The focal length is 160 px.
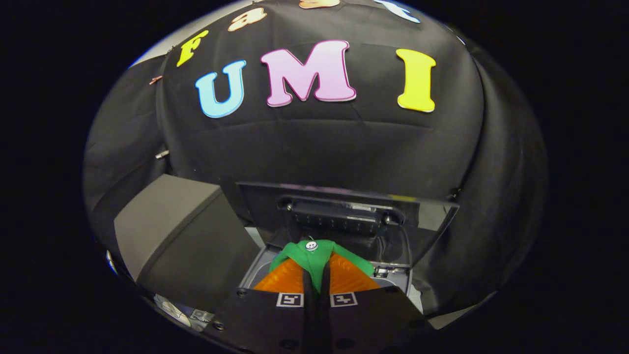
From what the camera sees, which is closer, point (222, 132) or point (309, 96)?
point (309, 96)

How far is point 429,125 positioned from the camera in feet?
1.574

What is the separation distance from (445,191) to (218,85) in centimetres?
127.3

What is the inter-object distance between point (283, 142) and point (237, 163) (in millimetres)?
308

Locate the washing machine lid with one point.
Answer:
(343,216)

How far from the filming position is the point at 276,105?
0.557 metres

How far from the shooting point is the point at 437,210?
8.49 inches

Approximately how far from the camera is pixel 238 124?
2.057 feet

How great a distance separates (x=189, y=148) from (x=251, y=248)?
86.7 centimetres

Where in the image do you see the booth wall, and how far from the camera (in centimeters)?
[343, 147], 62.0 centimeters

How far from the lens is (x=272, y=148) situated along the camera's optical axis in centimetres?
68.1

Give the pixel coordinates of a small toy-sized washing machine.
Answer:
(392, 277)

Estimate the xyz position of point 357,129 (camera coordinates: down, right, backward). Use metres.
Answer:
(-0.227, 0.146, -0.566)

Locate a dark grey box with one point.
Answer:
(172,231)

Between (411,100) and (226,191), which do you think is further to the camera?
(226,191)

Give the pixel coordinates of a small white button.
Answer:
(311, 245)

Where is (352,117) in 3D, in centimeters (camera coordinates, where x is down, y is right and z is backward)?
(-27.5, 12.6, -54.1)

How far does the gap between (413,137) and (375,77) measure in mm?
306

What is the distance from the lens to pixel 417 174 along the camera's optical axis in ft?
2.005

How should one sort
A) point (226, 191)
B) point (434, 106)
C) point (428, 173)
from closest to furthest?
point (434, 106) → point (428, 173) → point (226, 191)

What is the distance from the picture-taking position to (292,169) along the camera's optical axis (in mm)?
726

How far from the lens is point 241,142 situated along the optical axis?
68.3cm
